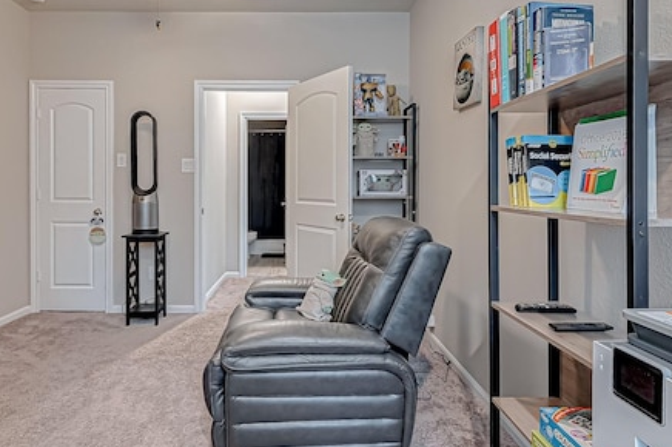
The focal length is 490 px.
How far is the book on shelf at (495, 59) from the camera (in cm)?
168.9
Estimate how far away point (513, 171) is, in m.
1.555
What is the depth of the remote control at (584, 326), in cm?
136.0
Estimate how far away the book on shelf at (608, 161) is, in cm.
126.6
